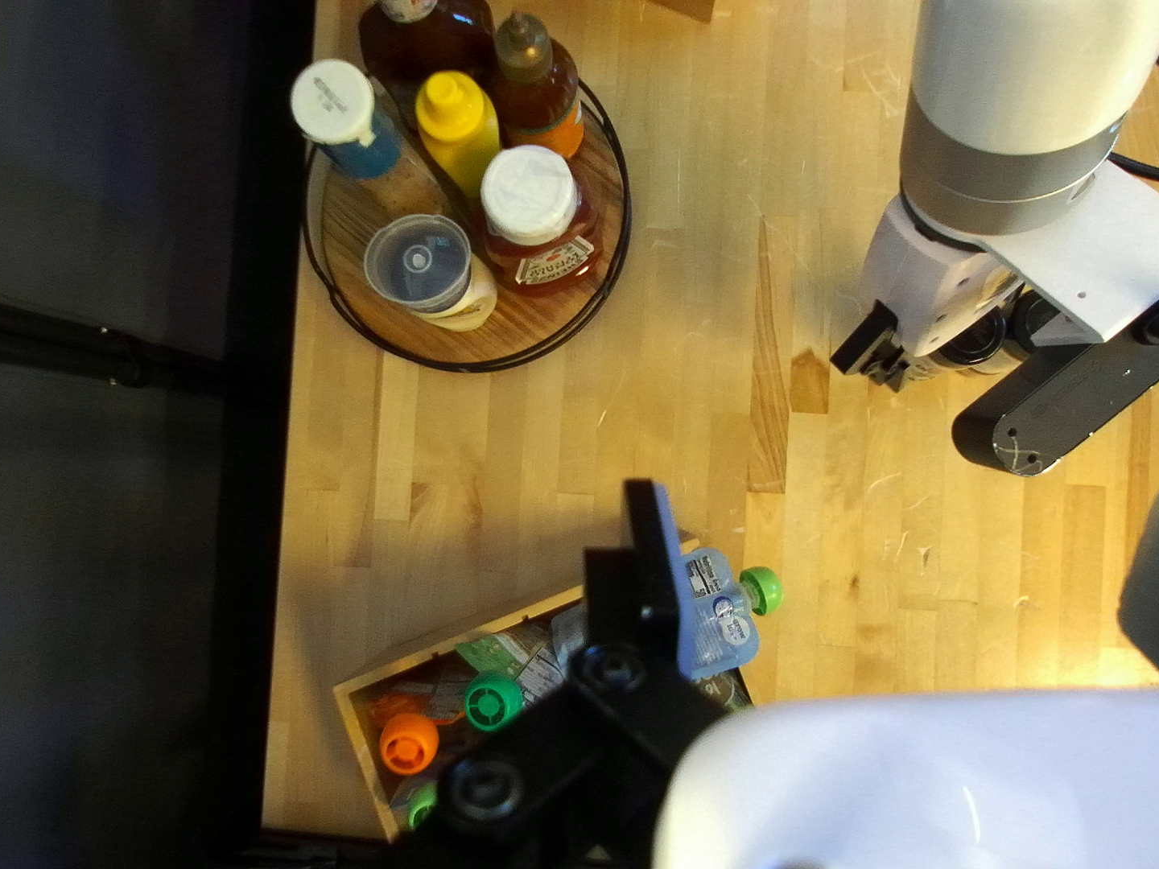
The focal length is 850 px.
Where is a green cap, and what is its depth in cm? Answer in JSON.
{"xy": [493, 695], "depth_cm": 48.3}
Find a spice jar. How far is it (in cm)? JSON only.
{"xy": [542, 216], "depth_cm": 47.1}
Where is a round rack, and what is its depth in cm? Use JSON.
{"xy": [531, 324], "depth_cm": 62.4}
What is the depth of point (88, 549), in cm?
67.1
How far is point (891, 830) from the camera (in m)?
0.069
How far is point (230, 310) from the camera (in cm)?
87.9
